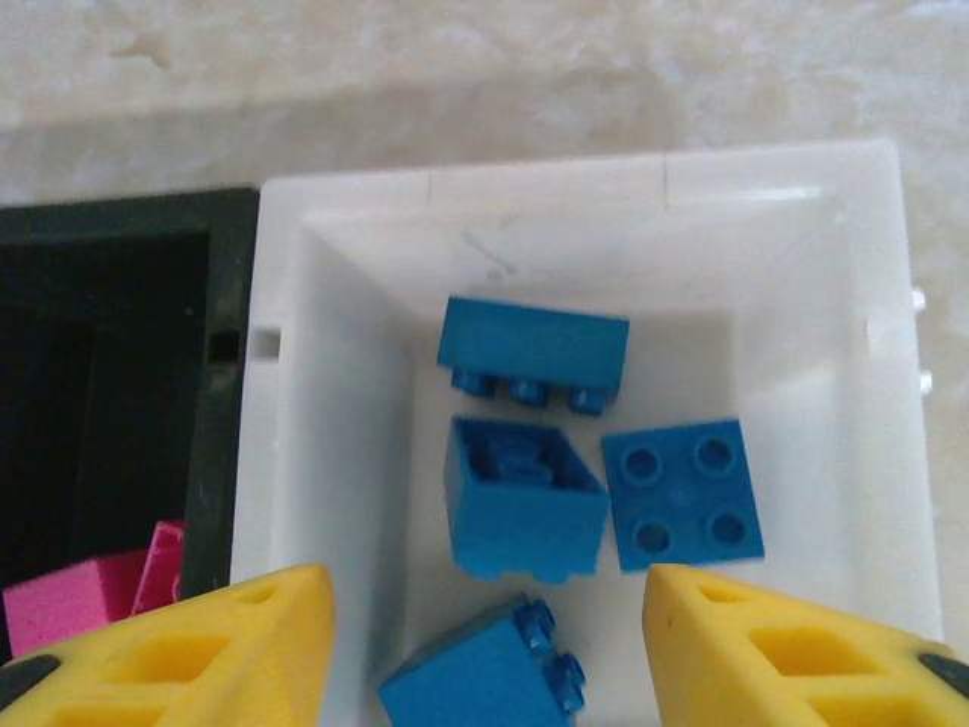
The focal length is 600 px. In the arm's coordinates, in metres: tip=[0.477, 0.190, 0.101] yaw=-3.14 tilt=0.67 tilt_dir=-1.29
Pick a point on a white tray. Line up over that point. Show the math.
White tray: pixel (754, 264)
Spot straight below the gripper: (520, 567)
Error right in the image: about 0.051 m
Error up in the image: about 0.064 m
Image right, in the arm's axes = (cos(yaw), sin(yaw)) = (cos(-3.14), sin(-3.14)) = (-1.000, -0.002)
Image up, in the arm's axes = (-sin(yaw), cos(yaw)) = (0.002, -1.000)
Move = error right * image right + error up * image up = 0.051 * (-1.000, -0.002) + 0.064 * (0.002, -1.000) = (-0.051, -0.064) m
New position = tip + move = (0.477, 0.190) + (-0.051, -0.064) = (0.426, 0.126) m
Length of the move = sqrt((-0.051)^2 + (-0.064)^2) = 0.082 m
Lined up already (within 0.02 m)? 0.082 >= 0.02, so no
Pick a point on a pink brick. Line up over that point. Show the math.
Pink brick: pixel (55, 606)
Spot straight below the gripper: (520, 567)
Error right in the image: about -0.136 m
Error up in the image: about -0.017 m
Image right, in the arm's axes = (cos(yaw), sin(yaw)) = (cos(-3.14), sin(-3.14)) = (-1.000, -0.002)
Image up, in the arm's axes = (-sin(yaw), cos(yaw)) = (0.002, -1.000)
Move = error right * image right + error up * image up = -0.136 * (-1.000, -0.002) + (-0.017) * (0.002, -1.000) = (0.136, 0.017) m
New position = tip + move = (0.477, 0.190) + (0.136, 0.017) = (0.613, 0.207) m
Length of the move = sqrt(0.136^2 + 0.017^2) = 0.137 m
Lined up already (within 0.02 m)? 0.137 >= 0.02, so no
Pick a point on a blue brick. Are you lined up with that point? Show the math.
Blue brick: pixel (526, 506)
Spot straight below the gripper: (520, 567)
Error right in the image: about 0.002 m
Error up in the image: about 0.013 m
Image right, in the arm's axes = (cos(yaw), sin(yaw)) = (cos(-3.14), sin(-3.14)) = (-1.000, -0.002)
Image up, in the arm's axes = (-sin(yaw), cos(yaw)) = (0.002, -1.000)
Move = error right * image right + error up * image up = 0.002 * (-1.000, -0.002) + 0.013 * (0.002, -1.000) = (-0.002, -0.013) m
New position = tip + move = (0.477, 0.190) + (-0.002, -0.013) = (0.475, 0.177) m
Length of the move = sqrt((-0.002)^2 + (-0.013)^2) = 0.013 m
Lined up (within 0.02 m)? 0.013 < 0.02, so yes
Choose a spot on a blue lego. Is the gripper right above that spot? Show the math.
Blue lego: pixel (536, 349)
Spot straight below the gripper: (520, 567)
Error right in the image: about 0.002 m
Error up in the image: about 0.051 m
Image right, in the arm's axes = (cos(yaw), sin(yaw)) = (cos(-3.14), sin(-3.14)) = (-1.000, -0.002)
Image up, in the arm's axes = (-sin(yaw), cos(yaw)) = (0.002, -1.000)
Move = error right * image right + error up * image up = 0.002 * (-1.000, -0.002) + 0.051 * (0.002, -1.000) = (-0.002, -0.051) m
New position = tip + move = (0.477, 0.190) + (-0.002, -0.051) = (0.475, 0.139) m
Length of the move = sqrt((-0.002)^2 + (-0.051)^2) = 0.051 m
Lined up (within 0.02 m)? 0.051 >= 0.02, so no
